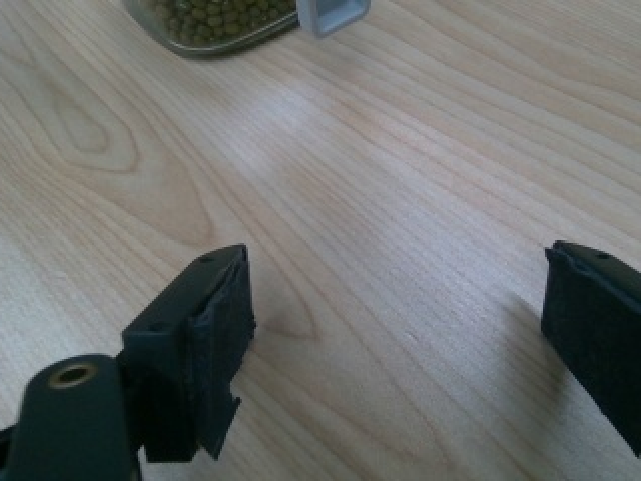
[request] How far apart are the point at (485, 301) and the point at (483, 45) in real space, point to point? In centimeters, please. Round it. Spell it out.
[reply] ten centimetres
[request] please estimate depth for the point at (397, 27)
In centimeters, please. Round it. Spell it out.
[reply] sixteen centimetres
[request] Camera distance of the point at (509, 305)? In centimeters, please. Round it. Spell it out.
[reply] eleven centimetres
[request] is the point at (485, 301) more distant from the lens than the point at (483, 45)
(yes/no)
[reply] no
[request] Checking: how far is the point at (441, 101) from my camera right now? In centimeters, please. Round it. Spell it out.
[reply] fourteen centimetres
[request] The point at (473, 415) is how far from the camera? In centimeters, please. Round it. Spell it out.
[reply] ten centimetres
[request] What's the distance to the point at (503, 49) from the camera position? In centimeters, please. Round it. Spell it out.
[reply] fifteen centimetres
